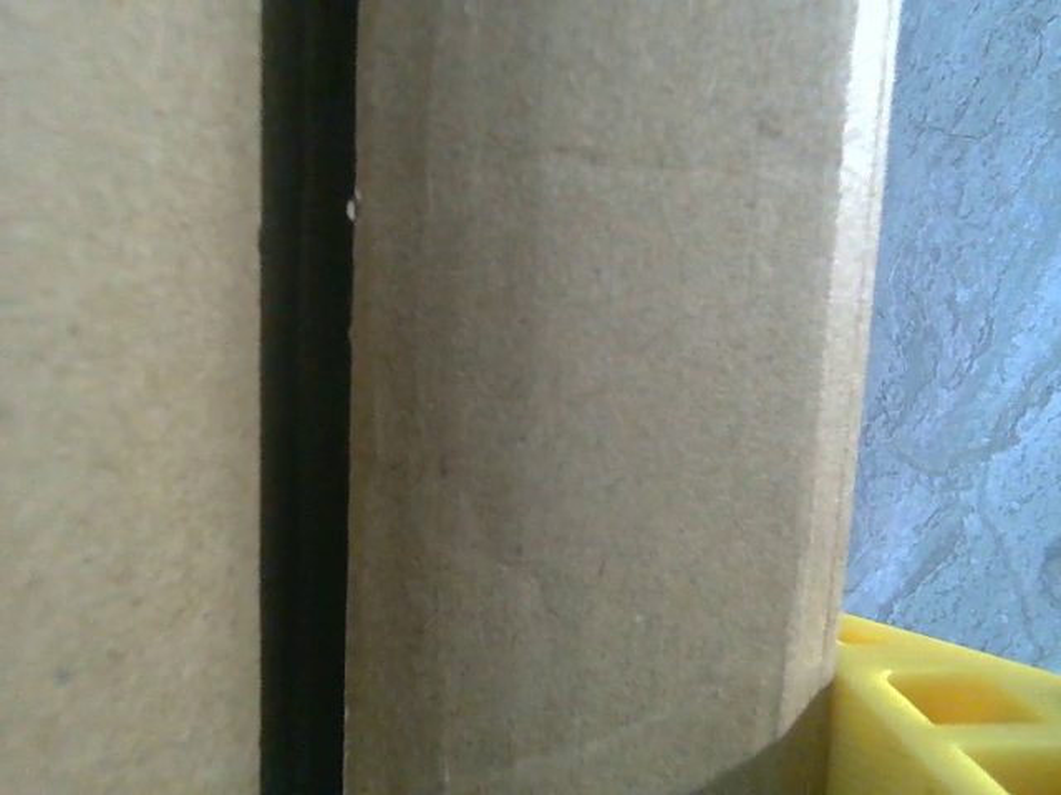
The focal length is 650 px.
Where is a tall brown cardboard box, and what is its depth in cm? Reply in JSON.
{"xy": [620, 197], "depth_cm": 6.1}
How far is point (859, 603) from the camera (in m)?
0.224
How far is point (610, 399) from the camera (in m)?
0.063
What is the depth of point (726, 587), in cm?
6.4
